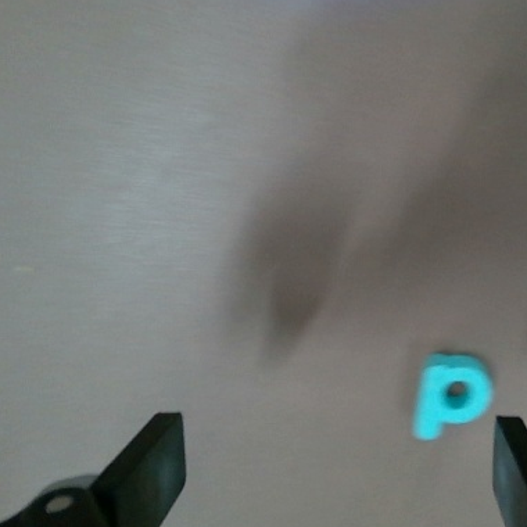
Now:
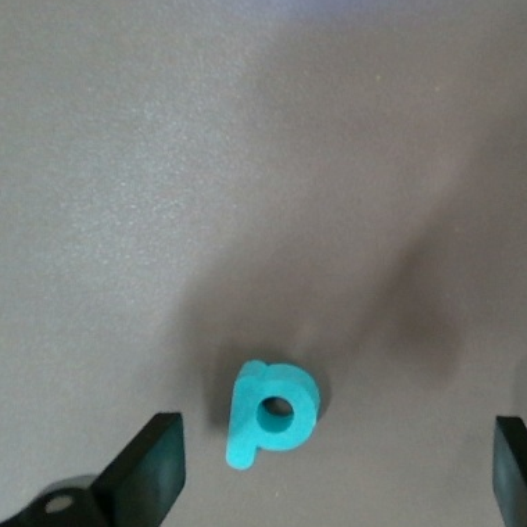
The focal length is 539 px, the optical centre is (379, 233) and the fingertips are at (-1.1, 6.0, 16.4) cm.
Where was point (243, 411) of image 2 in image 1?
[430, 393]
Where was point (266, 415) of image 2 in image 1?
[446, 396]
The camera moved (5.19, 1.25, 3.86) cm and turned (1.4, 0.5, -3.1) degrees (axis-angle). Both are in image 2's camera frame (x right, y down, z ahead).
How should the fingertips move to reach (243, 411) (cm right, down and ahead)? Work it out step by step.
Same point in image 1: (430, 393)
Lens distortion: small
With the camera's turn undone = (430, 393) rotated by (-1.4, -0.5, 3.1) degrees = (416, 410)
Parallax in x = 416 - 243 = 173 px
Pixels from centre = 416 - 379 = 37 px
Depth = (focal length * move right - pixels from centre * move ahead) / parallax = (539 * 5.19 - 37 * 3.86) / 173 = (2797.41 - 142.82) / 173 = 2654.59 / 173 = 15.3 cm
Right of the camera = (x - centre x) * depth / focal length = (243 - 379) * 15.3 / 539 = -3.9 cm
Down from the camera = (y - centre y) * depth / focal length = (411 - 233) * 15.3 / 539 = 5.1 cm
Offset = (right, down, depth) - fingertips = (-3.9, 5.1, 15.3) - (-1.1, 6.0, 16.4) = (-2.8, -0.9, -1.1) cm
Is that point where the fingertips would close? maybe
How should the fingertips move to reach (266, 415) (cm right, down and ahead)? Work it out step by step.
Same point in image 1: (446, 396)
Lens distortion: small
With the camera's turn undone = (446, 396) rotated by (-1.4, -0.5, 3.1) degrees = (432, 414)
Parallax in x = 432 - 266 = 166 px
Pixels from centre = 432 - 379 = 53 px
Depth = (focal length * move right - pixels from centre * move ahead) / parallax = (539 * 5.19 - 53 * 3.86) / 166 = (2797.41 - 204.58) / 166 = 2592.83 / 166 = 15.6 cm
Right of the camera = (x - centre x) * depth / focal length = (266 - 379) * 15.6 / 539 = -3.3 cm
Down from the camera = (y - centre y) * depth / focal length = (415 - 233) * 15.6 / 539 = 5.3 cm
Offset = (right, down, depth) - fingertips = (-3.3, 5.3, 15.6) - (-1.1, 6.0, 16.4) = (-2.2, -0.7, -0.8) cm
Is that point where the fingertips would close? maybe
